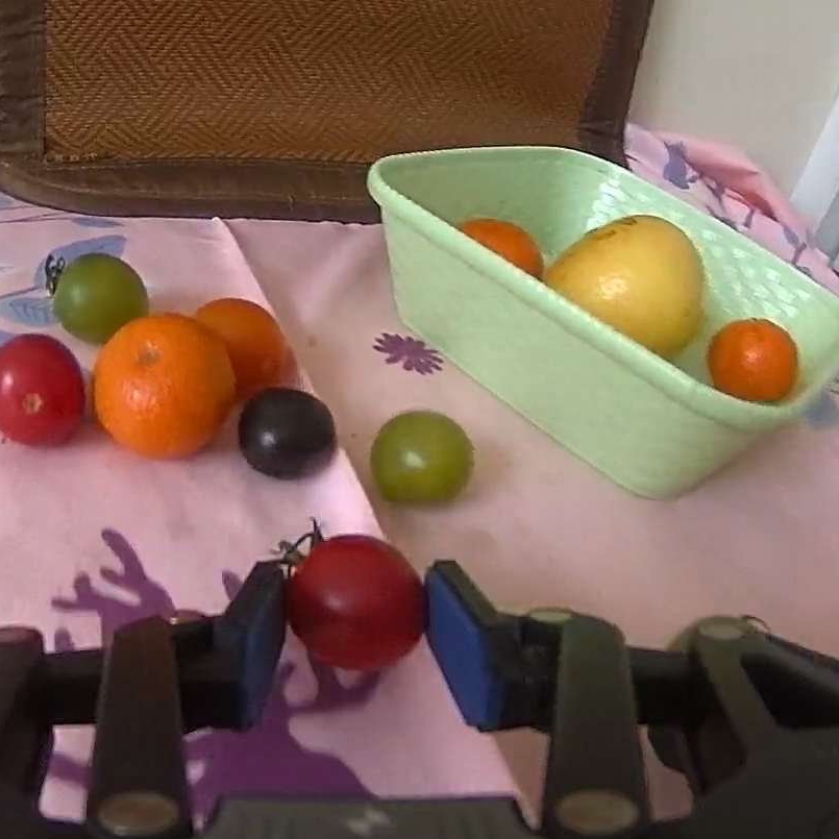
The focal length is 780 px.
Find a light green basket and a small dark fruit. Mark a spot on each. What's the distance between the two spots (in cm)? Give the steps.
Light green basket: at (634, 414), depth: about 21.8 cm
Small dark fruit: at (286, 433), depth: about 19.9 cm
Offset across the image: about 9.9 cm
Depth offset = 21.8 - 19.9 = 1.9 cm
Total distance = sqrt(offset across the image^2 + depth offset^2) = sqrt(9.9^2 + 1.9^2) = 10.1 cm
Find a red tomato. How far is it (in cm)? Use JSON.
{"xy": [31, 381], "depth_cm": 18.3}
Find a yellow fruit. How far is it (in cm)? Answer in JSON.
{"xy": [634, 273], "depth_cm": 25.0}
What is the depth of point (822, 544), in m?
0.24
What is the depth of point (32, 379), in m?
0.18
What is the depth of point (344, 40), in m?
0.39
